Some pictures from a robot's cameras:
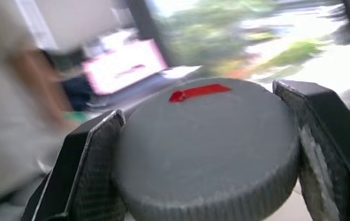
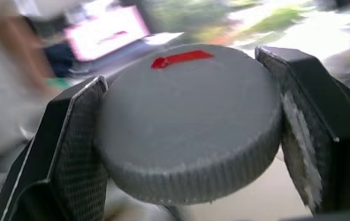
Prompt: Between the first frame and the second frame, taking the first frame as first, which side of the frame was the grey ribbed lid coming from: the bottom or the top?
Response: The bottom

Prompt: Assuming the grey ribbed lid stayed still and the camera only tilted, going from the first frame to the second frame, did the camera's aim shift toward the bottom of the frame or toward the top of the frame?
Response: Toward the bottom of the frame

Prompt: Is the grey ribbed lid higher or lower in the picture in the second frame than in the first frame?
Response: Higher

